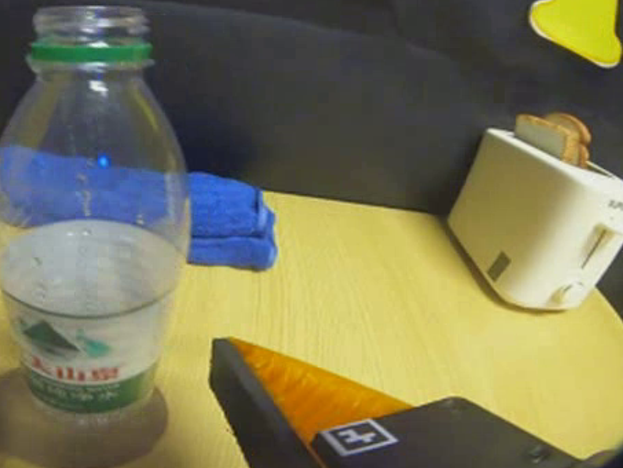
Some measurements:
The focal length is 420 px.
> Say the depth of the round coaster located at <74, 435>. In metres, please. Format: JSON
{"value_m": 0.169}
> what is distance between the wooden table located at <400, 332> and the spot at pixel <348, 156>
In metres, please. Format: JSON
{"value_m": 0.246}
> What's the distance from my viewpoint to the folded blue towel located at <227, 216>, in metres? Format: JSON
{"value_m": 0.387}
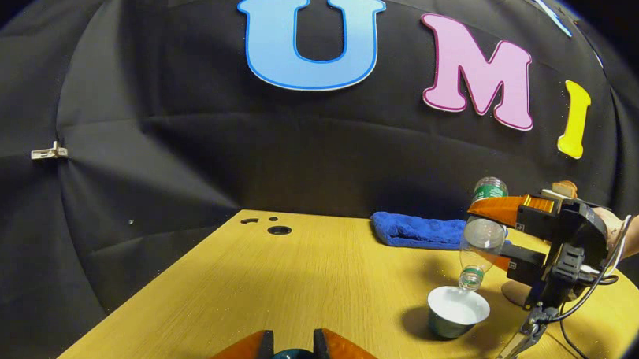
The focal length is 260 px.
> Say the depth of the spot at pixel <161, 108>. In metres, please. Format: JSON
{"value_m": 0.565}
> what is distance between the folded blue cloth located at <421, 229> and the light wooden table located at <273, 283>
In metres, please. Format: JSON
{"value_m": 0.420}
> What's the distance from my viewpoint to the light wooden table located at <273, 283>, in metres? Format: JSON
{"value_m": 0.348}
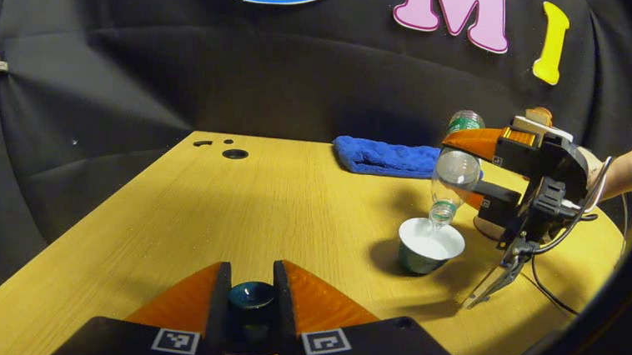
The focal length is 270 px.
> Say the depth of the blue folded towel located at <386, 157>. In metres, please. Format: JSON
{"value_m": 0.622}
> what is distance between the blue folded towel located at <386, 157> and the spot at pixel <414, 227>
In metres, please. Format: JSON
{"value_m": 0.336}
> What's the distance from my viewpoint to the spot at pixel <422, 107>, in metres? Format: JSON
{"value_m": 0.639}
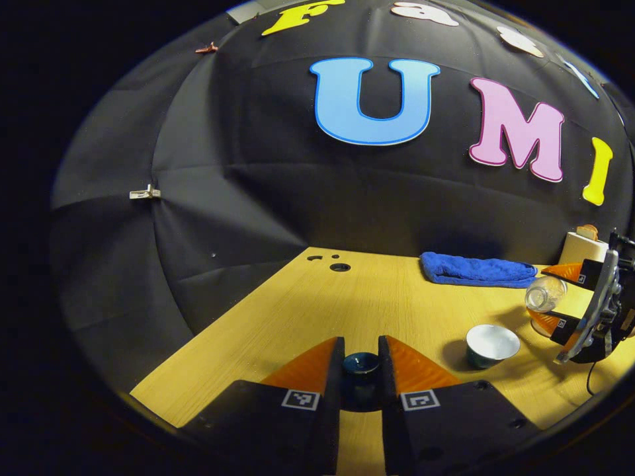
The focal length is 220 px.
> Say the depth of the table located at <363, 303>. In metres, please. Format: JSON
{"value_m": 0.398}
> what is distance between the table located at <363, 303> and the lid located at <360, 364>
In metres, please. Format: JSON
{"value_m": 0.314}
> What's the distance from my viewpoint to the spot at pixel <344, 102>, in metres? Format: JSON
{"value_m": 0.444}
